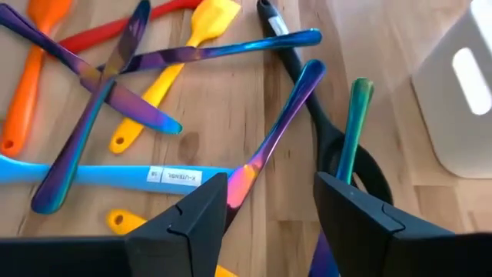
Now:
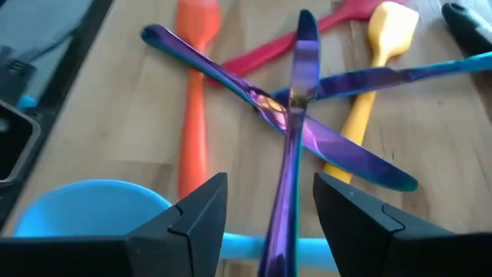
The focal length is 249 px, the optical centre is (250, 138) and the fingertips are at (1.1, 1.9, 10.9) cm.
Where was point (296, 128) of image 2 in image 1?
[101, 89]
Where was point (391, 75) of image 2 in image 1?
[193, 52]
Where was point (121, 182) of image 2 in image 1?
out of view
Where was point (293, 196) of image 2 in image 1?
[83, 136]
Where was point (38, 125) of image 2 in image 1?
out of view
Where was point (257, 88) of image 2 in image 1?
[83, 61]
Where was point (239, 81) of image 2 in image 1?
[69, 54]
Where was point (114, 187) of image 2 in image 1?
out of view
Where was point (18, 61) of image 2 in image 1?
out of view
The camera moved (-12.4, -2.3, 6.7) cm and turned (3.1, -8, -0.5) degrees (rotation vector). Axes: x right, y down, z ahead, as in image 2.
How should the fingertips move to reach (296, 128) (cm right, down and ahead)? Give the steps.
Same point in image 1: (101, 89)
Lens distortion: small
Without the rotation = (101, 89) rotated by (-3.1, 8, 0.5) degrees = (146, 105)
Shift in x = 146 − 296 = -150 px
Pixels from centre = 146 − 250 = -104 px
Depth = (focal length × move right − pixels from centre × move ahead) ÷ shift = (249 × (-12.4) − (-104) × 6.7) ÷ (-150) = (-3087.6 − (-696.8)) ÷ (-150) = -2390.8 ÷ (-150) = 15.9 cm
Right of the camera = (x − centre x) × depth ÷ focal length = (296 − 250) × 15.9 ÷ 249 = 2.9 cm
Down from the camera = (y − centre y) × depth ÷ focal length = (128 − 138) × 15.9 ÷ 249 = -0.6 cm
Offset = (right, down, depth) − fingertips = (2.9, -0.6, 15.9) − (1.1, 1.9, 10.9) = (1.8, -2.5, 5.0) cm
Between the fingers? no
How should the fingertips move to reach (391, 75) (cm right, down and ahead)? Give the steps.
Same point in image 1: (193, 52)
Lens distortion: small
Without the rotation = (193, 52) rotated by (-3.1, 8, 0.5) degrees = (230, 68)
Shift in x = 230 − 391 = -161 px
Pixels from centre = 230 − 250 = -20 px
Depth = (focal length × move right − pixels from centre × move ahead) ÷ shift = (249 × (-12.4) − (-20) × 6.7) ÷ (-161) = (-3087.6 − (-134)) ÷ (-161) = -2953.6 ÷ (-161) = 18.3 cm
Right of the camera = (x − centre x) × depth ÷ focal length = (391 − 250) × 18.3 ÷ 249 = 10.4 cm
Down from the camera = (y − centre y) × depth ÷ focal length = (75 − 138) × 18.3 ÷ 249 = -4.6 cm
Offset = (right, down, depth) − fingertips = (10.4, -4.6, 18.3) − (1.1, 1.9, 10.9) = (9.3, -6.5, 7.4) cm
Between the fingers? no
